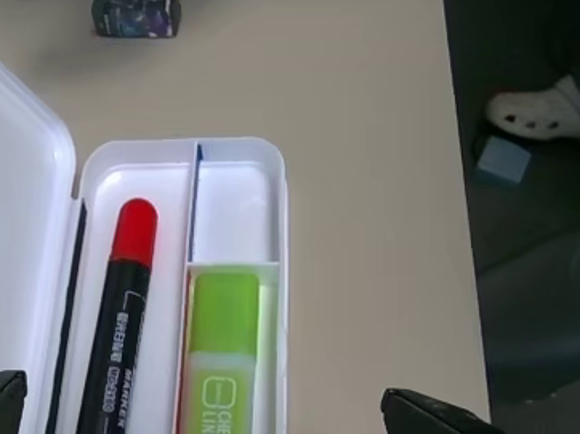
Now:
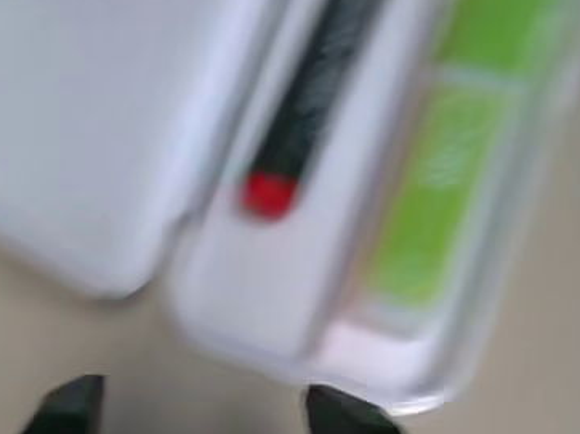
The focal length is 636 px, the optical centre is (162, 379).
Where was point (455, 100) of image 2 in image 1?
[209, 381]
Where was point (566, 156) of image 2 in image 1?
[305, 396]
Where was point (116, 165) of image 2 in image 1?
out of view
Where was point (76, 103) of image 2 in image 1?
out of view
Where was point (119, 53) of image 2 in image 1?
out of view
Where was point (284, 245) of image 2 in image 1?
out of view
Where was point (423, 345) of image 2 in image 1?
out of view
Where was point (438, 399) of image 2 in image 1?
out of view
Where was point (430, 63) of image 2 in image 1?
[185, 354]
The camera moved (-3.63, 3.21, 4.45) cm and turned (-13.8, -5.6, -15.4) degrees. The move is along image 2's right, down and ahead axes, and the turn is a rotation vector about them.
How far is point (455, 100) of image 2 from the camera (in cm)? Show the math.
Same point in image 1: (209, 381)
Lens distortion: small
With the camera's turn undone = (209, 381) rotated by (13.8, 5.6, 15.4) degrees = (293, 247)
Disparity in x = 293 - 455 = -162 px
Pixels from centre = 293 - 162 = 131 px
Depth = (focal length * move right - pixels from centre * move ahead) / disparity = (636 * (-3.63) - 131 * 4.45) / (-162) = (-2308.68 - 582.95) / (-162) = -2891.63 / (-162) = 17.8 cm
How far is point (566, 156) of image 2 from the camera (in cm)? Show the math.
Same point in image 1: (305, 396)
Lens distortion: small
With the camera's turn undone = (305, 396) rotated by (13.8, 5.6, 15.4) degrees = (385, 289)
Disparity in x = 385 - 566 = -181 px
Pixels from centre = 385 - 162 = 223 px
Depth = (focal length * move right - pixels from centre * move ahead) / disparity = (636 * (-3.63) - 223 * 4.45) / (-181) = (-2308.68 - 992.35) / (-181) = -3301.03 / (-181) = 18.2 cm
